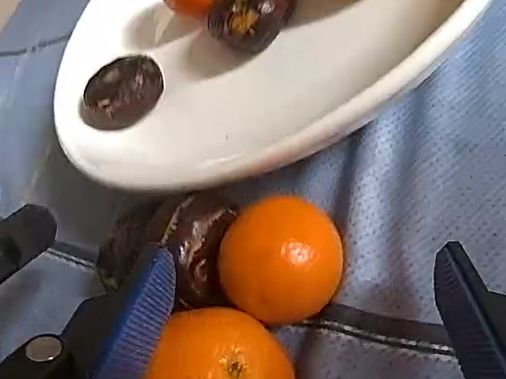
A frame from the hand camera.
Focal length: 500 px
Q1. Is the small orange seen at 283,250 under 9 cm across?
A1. yes

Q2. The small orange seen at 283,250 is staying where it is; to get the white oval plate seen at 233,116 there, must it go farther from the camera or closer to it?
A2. closer

